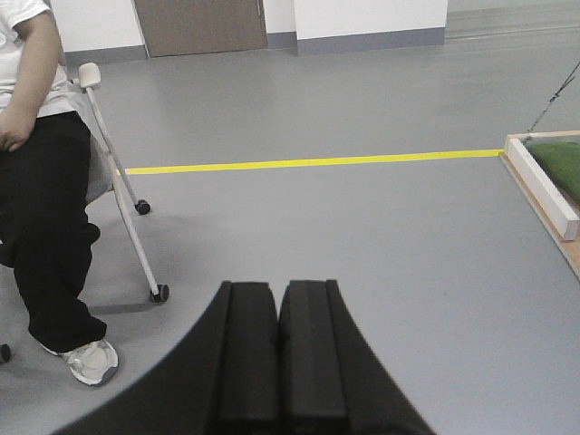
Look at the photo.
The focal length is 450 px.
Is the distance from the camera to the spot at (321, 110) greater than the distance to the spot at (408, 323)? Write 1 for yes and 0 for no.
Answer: 1
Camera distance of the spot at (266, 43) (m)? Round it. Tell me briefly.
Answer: Depth: 3.3 metres.
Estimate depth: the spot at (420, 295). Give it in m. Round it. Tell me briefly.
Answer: Looks like 1.2 metres.
